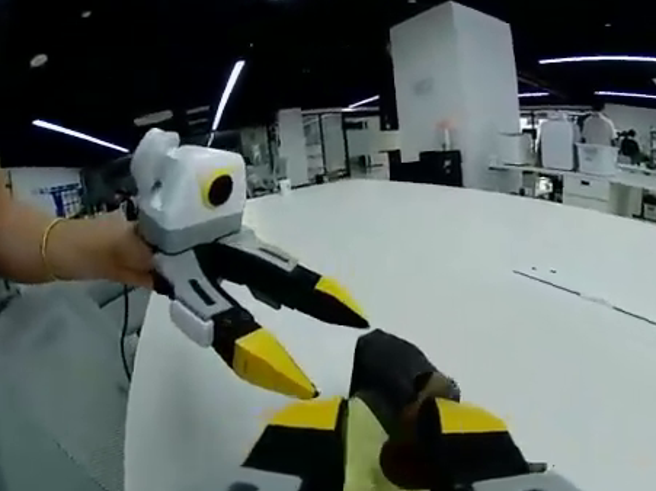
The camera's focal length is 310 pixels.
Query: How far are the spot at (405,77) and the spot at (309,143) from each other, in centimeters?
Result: 328.3 centimeters
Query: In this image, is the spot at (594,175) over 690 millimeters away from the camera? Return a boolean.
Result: true
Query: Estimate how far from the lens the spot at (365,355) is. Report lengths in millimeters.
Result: 200 millimeters from the camera.
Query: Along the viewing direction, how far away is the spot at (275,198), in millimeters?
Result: It's roughly 1573 millimeters from the lens.
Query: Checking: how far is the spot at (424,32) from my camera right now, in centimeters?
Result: I'd estimate 240.3 centimeters.
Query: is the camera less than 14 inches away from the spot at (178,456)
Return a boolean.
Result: true
